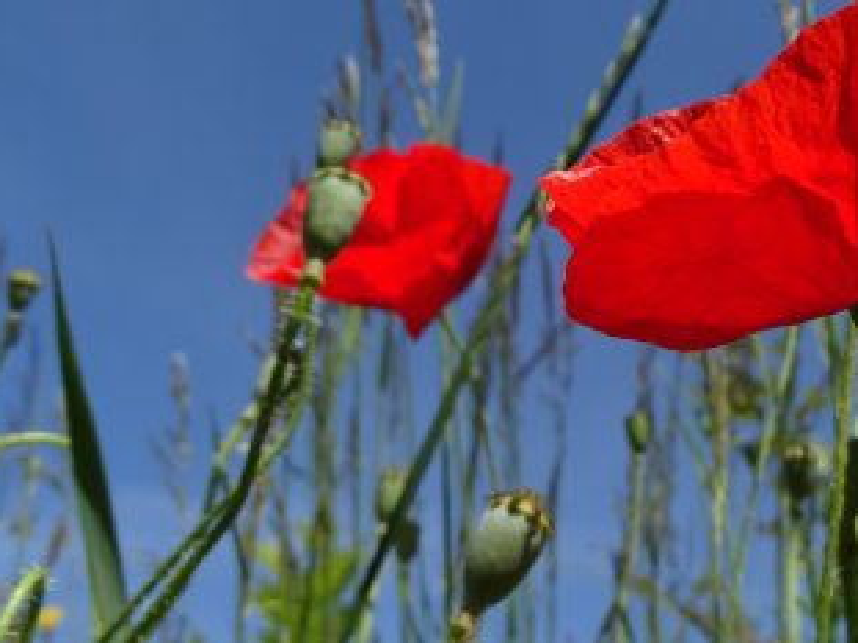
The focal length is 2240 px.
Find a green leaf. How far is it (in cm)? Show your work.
Location: (86, 473)
Edge pixels: (51, 238), (111, 619)
Apparent size = √((111 − 51)² + (619 − 238)²) = 386 px
Real size ≈ 6.2 cm
Distance = focal length × real size / apparent size = 2240 × 6.2 / 386 = 36.0 cm
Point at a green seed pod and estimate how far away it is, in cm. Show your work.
Location: (503, 547)
Edge pixels: (470, 611), (531, 489)
Apparent size = √((531 − 470)² + (611 − 489)²) = 136 px
Real size ≈ 1.9 cm
Distance = focal length × real size / apparent size = 2240 × 1.9 / 136 = 31.3 cm
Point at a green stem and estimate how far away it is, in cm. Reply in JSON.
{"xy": [509, 277], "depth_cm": 39.9}
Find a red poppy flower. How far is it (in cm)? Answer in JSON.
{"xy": [817, 172], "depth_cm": 29.0}
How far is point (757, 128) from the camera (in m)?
0.29
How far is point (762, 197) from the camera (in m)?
0.29
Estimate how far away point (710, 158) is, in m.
0.29
